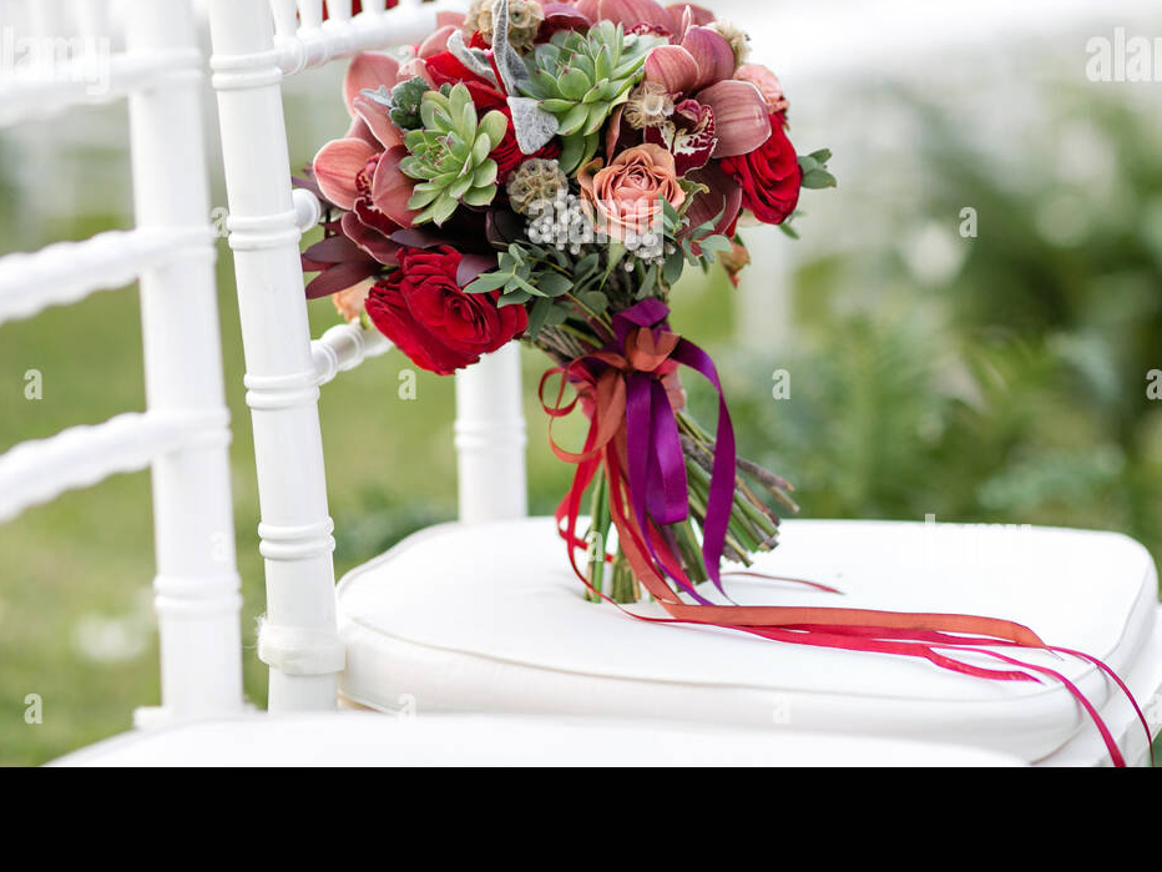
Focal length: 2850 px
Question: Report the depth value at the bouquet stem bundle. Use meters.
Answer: 1.38 meters

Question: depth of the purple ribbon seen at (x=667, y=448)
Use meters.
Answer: 1.34 meters

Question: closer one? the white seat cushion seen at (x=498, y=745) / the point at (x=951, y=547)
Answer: the white seat cushion seen at (x=498, y=745)

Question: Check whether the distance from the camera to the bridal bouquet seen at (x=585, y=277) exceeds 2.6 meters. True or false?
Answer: false

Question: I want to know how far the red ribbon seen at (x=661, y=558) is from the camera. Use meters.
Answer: 1.36 meters

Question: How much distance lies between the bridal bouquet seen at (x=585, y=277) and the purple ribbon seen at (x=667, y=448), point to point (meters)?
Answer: 0.10 meters

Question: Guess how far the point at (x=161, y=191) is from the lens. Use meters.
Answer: 1.31 meters

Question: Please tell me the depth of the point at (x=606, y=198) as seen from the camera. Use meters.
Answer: 1.26 meters

